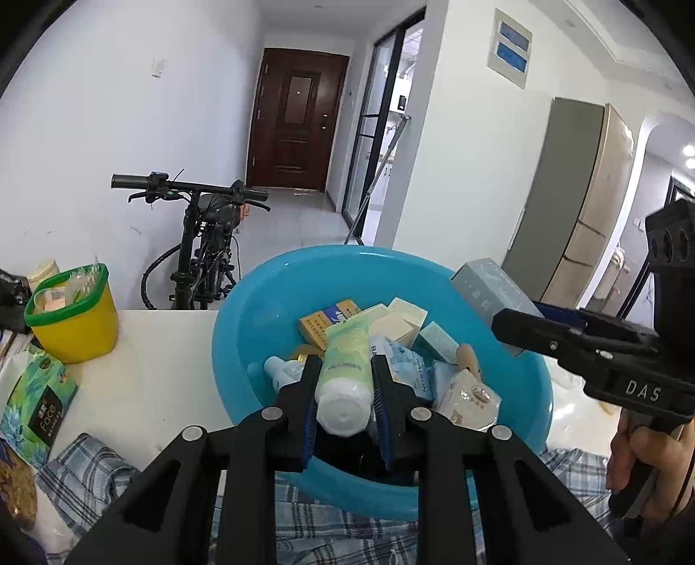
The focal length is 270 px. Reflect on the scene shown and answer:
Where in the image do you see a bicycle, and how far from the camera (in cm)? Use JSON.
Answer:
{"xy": [204, 243], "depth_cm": 102.7}

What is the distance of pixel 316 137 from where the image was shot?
133.16 inches

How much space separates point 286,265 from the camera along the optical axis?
311 mm

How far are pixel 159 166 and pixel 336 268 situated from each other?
3.786 feet

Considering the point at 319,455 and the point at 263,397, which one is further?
the point at 263,397

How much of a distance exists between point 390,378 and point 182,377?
0.264m

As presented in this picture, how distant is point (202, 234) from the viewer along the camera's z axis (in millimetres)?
1121

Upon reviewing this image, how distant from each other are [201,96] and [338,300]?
1700 mm

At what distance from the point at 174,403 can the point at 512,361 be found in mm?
387

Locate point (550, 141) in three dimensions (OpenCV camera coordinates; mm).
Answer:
(1353, -1014, 1161)

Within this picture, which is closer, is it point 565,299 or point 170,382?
point 170,382

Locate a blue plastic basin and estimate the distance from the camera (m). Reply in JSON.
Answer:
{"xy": [243, 313], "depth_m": 0.232}

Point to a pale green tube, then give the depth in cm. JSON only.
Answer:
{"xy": [347, 347], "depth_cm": 12.1}

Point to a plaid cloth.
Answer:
(87,469)

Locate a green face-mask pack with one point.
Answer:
[39,404]

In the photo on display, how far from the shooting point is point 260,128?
312.2 cm

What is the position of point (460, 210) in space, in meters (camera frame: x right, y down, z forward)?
(0.696, -0.508, 1.475)

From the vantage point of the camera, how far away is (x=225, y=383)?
6.44 inches

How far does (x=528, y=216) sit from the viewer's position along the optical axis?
1.481m

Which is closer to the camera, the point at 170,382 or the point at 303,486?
the point at 303,486

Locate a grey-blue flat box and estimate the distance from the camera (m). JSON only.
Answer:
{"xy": [491, 287], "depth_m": 0.141}

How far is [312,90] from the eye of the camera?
2.932m

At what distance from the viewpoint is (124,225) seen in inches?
28.11
